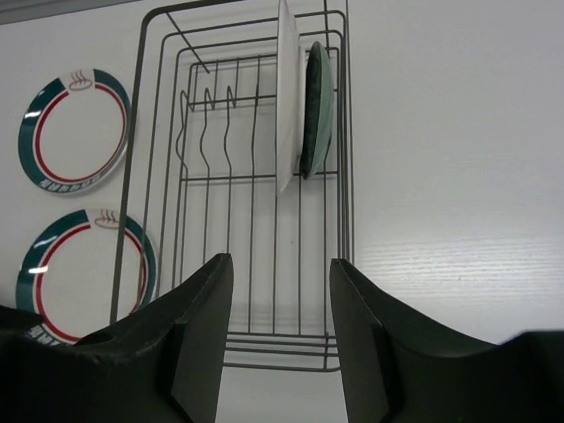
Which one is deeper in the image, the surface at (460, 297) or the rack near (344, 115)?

rack near (344, 115)

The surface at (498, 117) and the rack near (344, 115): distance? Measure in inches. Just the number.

7.2

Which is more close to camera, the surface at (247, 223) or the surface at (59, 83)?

surface at (247, 223)

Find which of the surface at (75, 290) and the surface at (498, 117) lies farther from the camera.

surface at (75, 290)

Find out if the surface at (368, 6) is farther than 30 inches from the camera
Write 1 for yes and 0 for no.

0

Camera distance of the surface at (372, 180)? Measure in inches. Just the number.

19.0

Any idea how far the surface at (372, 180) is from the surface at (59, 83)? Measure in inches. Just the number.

20.4

